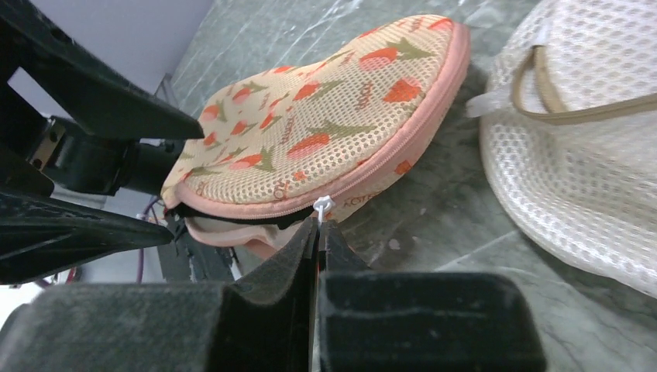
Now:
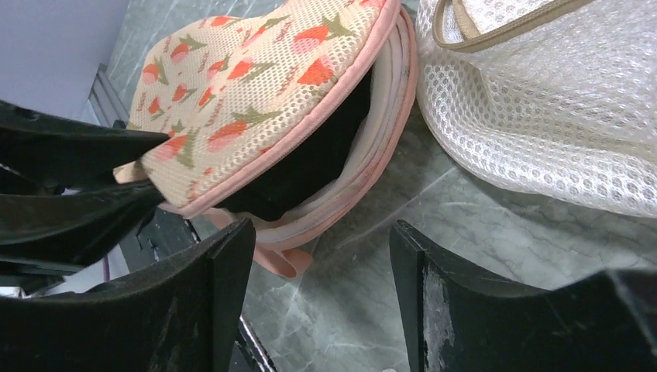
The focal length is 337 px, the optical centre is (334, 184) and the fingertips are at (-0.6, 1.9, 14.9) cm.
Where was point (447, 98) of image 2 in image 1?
[516, 161]
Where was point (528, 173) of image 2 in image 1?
[604, 256]
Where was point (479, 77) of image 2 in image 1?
[553, 145]
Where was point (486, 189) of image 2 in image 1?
[549, 260]
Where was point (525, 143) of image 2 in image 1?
[602, 222]
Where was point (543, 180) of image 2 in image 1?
[623, 267]
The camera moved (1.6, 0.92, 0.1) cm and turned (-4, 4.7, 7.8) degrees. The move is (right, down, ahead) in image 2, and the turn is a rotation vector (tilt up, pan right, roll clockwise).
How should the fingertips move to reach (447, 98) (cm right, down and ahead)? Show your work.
In image 1: (516, 161)
Lens distortion: small
With the camera's turn undone = (516, 161) rotated by (4, -4.7, -7.8) degrees = (477, 117)
Shift in x = 477 - 447 = 30 px
Pixels from centre = 477 - 334 = 143 px
Depth = (focal length * move right - pixels from centre * move ahead) / shift = (337 * 1.6 - 143 * 0.1) / 30 = (539.2 - 14.3) / 30 = 524.9 / 30 = 17.5 cm
Right of the camera = (x - centre x) * depth / focal length = (447 - 334) * 17.5 / 337 = 5.9 cm
Down from the camera = (y - centre y) * depth / focal length = (98 - 184) * 17.5 / 337 = -4.5 cm
From the fingertips = (right, down, depth) - fingertips = (5.9, -4.5, 17.5) - (-0.6, 1.9, 14.9) = (6.5, -6.4, 2.6) cm
If I closed now, would that point be between the fingertips? no
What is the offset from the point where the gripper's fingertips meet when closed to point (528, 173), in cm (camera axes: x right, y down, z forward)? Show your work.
In image 1: (604, 256)
Lens distortion: small
With the camera's turn undone = (604, 256) rotated by (4, -4.7, -7.8) degrees = (564, 195)
Shift in x = 564 - 528 = 36 px
Pixels from centre = 564 - 334 = 230 px
Depth = (focal length * move right - pixels from centre * move ahead) / shift = (337 * 1.6 - 230 * 0.1) / 36 = (539.2 - 23) / 36 = 516.2 / 36 = 14.3 cm
Right of the camera = (x - centre x) * depth / focal length = (528 - 334) * 14.3 / 337 = 8.2 cm
Down from the camera = (y - centre y) * depth / focal length = (173 - 184) * 14.3 / 337 = -0.5 cm
From the fingertips = (right, down, depth) - fingertips = (8.2, -0.5, 14.3) - (-0.6, 1.9, 14.9) = (8.8, -2.4, -0.6) cm
If I closed now, would that point be between the fingertips? no
